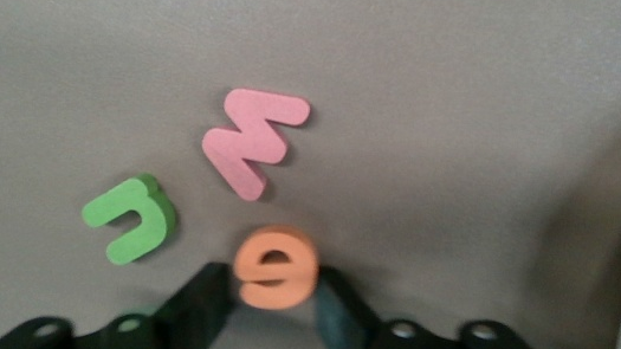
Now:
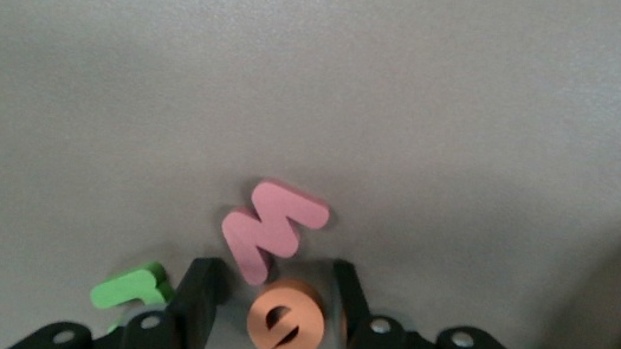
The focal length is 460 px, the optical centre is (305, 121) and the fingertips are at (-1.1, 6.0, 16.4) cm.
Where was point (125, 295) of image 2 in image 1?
[118, 209]
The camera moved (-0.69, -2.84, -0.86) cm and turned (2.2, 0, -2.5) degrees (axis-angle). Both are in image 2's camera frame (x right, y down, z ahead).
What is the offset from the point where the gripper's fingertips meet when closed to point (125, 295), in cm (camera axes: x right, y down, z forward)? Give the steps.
In image 1: (118, 209)
Lens distortion: small
Without the rotation = (118, 209) rotated by (-2.2, 0, 2.5) degrees = (112, 219)
Disparity in y = 219 - 295 = -76 px
Pixels from centre = 219 - 121 = 98 px
Depth = (focal length × move down - pixels from centre × move ahead) / disparity = (460 × (-2.84) - 98 × (-0.86)) / (-76) = (-1306.4 - (-84.28)) / (-76) = -1222.12 / (-76) = 16.1 cm
Right of the camera = (x - centre x) × depth / focal length = (125 - 305) × 16.1 / 460 = -6.3 cm
Down from the camera = (y - centre y) × depth / focal length = (295 - 121) × 16.1 / 460 = 6.1 cm
Offset = (right, down, depth) - fingertips = (-6.3, 6.1, 16.1) - (-1.1, 6.0, 16.4) = (-5.2, 0.1, -0.3) cm
Would the fingertips close on that exact spot? no
